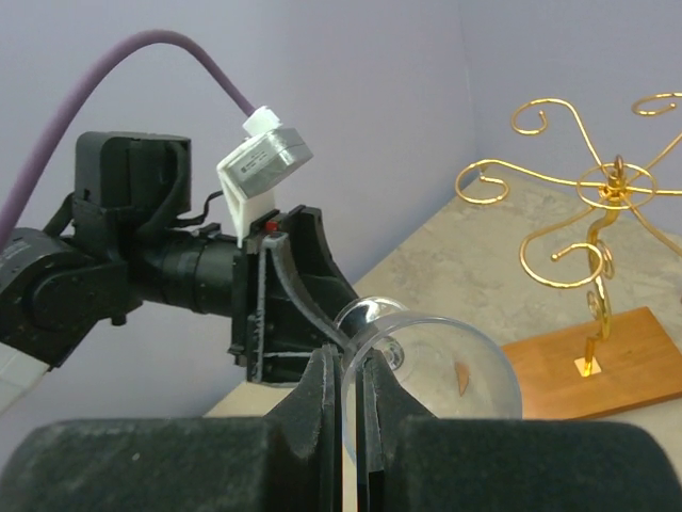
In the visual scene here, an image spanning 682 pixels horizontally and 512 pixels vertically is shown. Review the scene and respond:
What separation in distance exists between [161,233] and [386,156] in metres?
0.538

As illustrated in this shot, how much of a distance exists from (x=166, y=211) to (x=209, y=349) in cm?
47.1

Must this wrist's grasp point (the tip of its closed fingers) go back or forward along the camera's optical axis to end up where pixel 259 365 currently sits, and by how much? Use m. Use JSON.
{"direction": "forward", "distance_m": 0.152}

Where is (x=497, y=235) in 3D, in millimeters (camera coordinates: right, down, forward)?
(270, -36, 791)

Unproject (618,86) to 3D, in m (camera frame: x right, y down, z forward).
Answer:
(0.380, -0.231, 0.616)

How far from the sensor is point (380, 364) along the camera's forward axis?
122mm

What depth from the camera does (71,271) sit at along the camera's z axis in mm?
271

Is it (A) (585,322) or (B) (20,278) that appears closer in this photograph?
(B) (20,278)

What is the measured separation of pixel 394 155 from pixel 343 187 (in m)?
0.114

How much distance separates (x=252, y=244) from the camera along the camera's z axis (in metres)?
0.283

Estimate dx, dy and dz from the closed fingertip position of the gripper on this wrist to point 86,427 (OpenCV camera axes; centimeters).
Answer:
(-2.1, -2.5, -11.2)

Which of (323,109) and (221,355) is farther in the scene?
(221,355)

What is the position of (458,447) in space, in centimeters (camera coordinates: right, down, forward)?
(1.0, 1.6, 3.8)

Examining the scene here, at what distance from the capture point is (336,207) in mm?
763

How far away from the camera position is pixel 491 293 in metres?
0.715

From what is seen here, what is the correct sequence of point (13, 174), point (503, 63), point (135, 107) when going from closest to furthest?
point (13, 174) → point (135, 107) → point (503, 63)

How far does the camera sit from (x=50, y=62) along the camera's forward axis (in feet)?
1.531

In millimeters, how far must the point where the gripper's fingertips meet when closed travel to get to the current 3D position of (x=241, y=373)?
684

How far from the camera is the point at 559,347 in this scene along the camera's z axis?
59.7 centimetres

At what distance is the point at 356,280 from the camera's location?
2.829 ft

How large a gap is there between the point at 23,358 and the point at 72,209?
9.2cm

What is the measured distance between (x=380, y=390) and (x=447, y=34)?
77.9 centimetres

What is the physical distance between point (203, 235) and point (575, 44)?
23.33 inches

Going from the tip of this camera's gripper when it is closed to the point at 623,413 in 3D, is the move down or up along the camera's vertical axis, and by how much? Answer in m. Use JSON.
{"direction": "down", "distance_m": 0.149}

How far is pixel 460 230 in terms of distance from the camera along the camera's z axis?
2.713 ft

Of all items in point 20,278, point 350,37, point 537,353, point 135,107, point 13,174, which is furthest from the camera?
point 350,37
